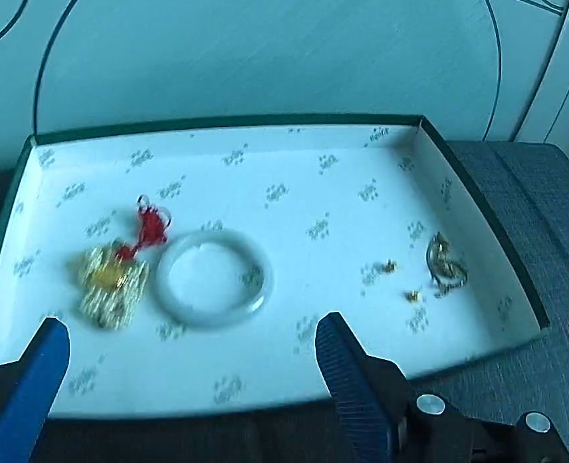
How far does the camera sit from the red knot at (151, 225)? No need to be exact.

25 centimeters

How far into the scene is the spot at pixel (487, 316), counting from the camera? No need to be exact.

26 centimeters

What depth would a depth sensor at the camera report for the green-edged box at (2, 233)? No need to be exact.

20 centimeters

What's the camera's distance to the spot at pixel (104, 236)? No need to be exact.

25 centimeters

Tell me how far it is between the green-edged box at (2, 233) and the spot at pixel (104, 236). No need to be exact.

7 centimeters

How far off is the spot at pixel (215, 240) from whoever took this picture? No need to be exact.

26 centimeters

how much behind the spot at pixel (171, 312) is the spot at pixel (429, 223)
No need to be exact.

8 centimeters

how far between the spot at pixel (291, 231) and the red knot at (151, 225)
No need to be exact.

9 centimeters

